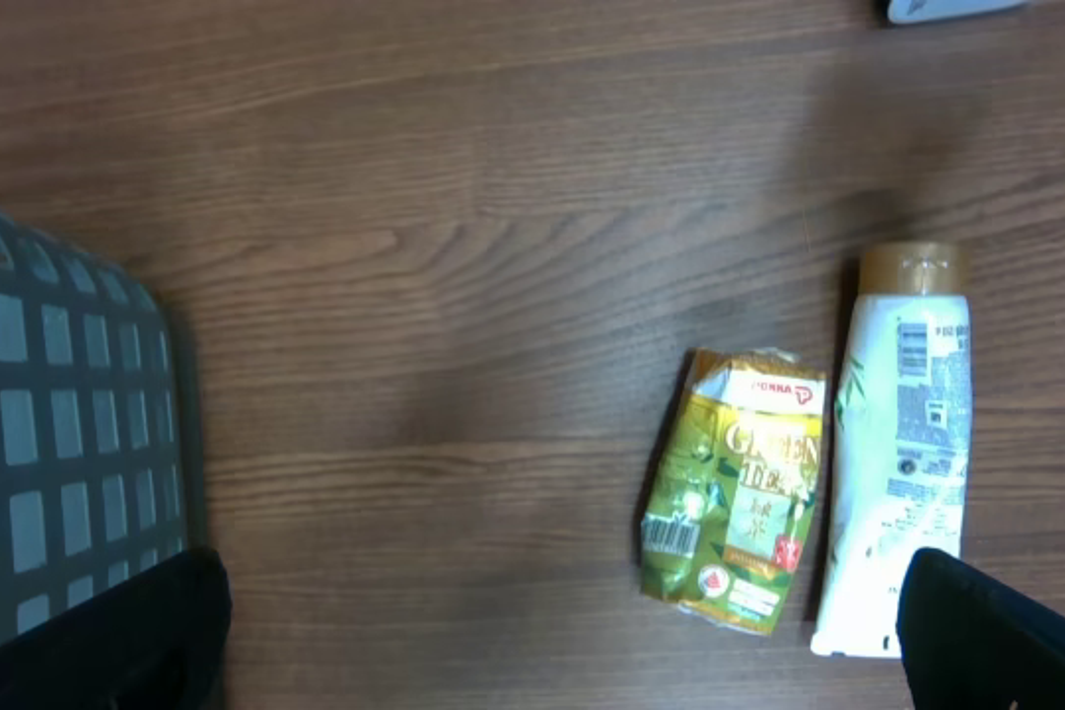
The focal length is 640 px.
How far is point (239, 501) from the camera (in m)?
0.363
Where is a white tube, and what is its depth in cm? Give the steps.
Location: (902, 401)
Endpoints: (879, 658), (919, 257)
Apparent size = sqrt((919 - 879)^2 + (658 - 257)^2) = 403 px
Physical size: about 20.0 cm
Depth = focal length * physical size / apparent size = 640 * 20.0 / 403 = 31.8 cm
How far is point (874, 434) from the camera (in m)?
0.312
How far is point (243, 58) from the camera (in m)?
0.378
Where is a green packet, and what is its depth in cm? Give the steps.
Location: (728, 515)
Endpoints: (660, 460), (811, 507)
Apparent size = sqrt((811 - 660)^2 + (507 - 460)^2) = 158 px
Physical size: about 7.4 cm
Depth = focal length * physical size / apparent size = 640 * 7.4 / 158 = 30.0 cm
